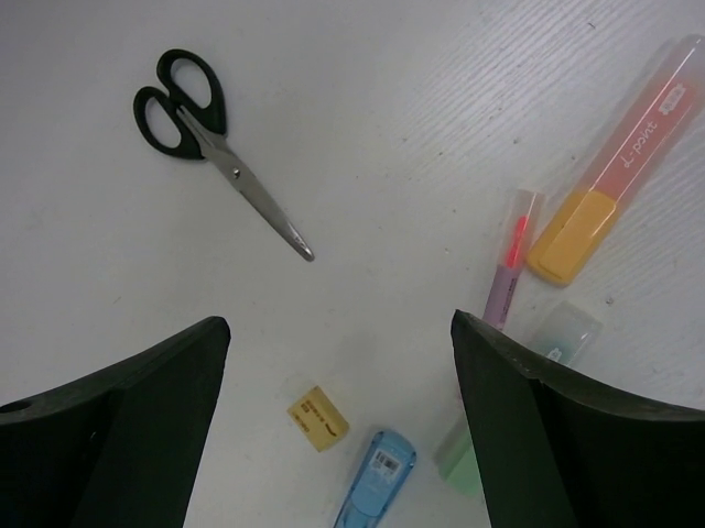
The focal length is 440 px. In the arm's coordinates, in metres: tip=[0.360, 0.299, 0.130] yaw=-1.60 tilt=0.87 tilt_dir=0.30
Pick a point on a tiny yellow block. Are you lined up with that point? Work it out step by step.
Tiny yellow block: pixel (316, 417)
Spot straight below the gripper: (411, 290)
Offset right in the image ≈ -0.056 m
Offset up in the image ≈ -0.076 m
Image right, in the arm's axes = (cos(yaw), sin(yaw)) = (cos(-1.60), sin(-1.60)) = (-0.029, -1.000)
Image up, in the arm's axes = (-sin(yaw), cos(yaw)) = (1.000, -0.029)
Move = offset right × image right + offset up × image up = -0.056 × (-0.029, -1.000) + (-0.076) × (1.000, -0.029) = (-0.074, 0.058) m
New position = tip + move = (0.360, 0.299) + (-0.074, 0.058) = (0.286, 0.357) m
Distance to move = √((-0.074)² + 0.058²) = 0.094 m
Lined up (within 0.02 m)? 0.094 ≥ 0.02, so no
